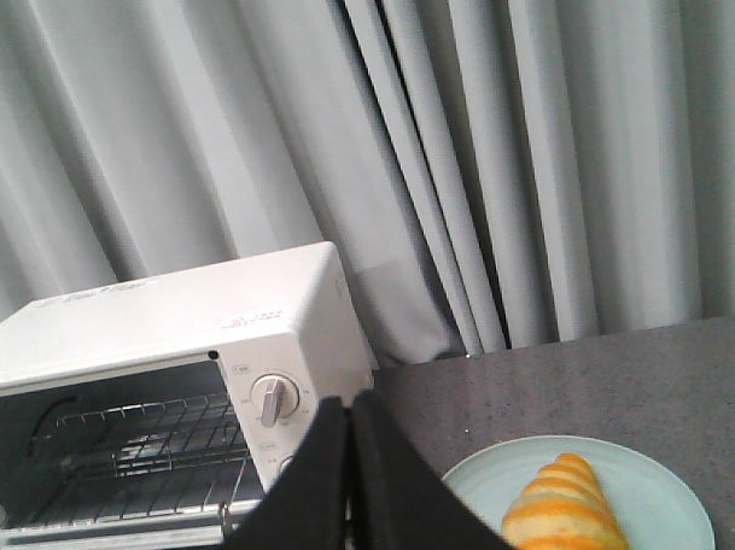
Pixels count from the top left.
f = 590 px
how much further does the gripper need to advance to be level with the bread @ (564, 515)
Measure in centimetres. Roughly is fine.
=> 22 cm
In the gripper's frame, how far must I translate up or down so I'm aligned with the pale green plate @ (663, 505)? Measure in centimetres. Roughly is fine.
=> down by 24 cm
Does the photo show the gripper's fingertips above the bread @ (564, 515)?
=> yes
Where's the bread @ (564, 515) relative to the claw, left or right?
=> right
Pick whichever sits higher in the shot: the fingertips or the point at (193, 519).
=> the fingertips
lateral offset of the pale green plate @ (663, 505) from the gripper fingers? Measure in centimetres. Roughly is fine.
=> right by 23 cm
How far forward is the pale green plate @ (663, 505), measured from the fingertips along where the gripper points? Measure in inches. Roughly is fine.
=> 10 in
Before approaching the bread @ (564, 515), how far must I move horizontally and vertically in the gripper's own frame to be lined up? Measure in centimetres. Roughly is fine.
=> right by 15 cm, then down by 22 cm
